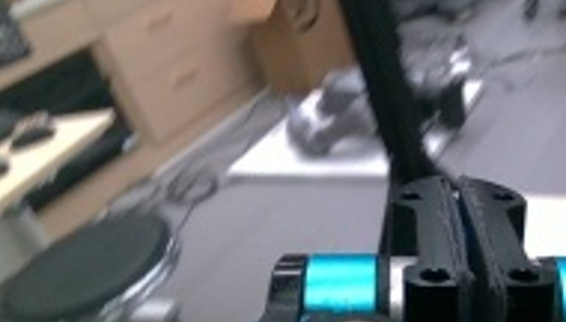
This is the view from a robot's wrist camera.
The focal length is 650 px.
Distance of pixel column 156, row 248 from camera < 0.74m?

no

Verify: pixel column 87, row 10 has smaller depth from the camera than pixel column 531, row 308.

no

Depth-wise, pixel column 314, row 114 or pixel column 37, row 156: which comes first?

pixel column 37, row 156

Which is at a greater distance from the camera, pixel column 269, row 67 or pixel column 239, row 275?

pixel column 269, row 67

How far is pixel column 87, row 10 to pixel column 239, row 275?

1.4m

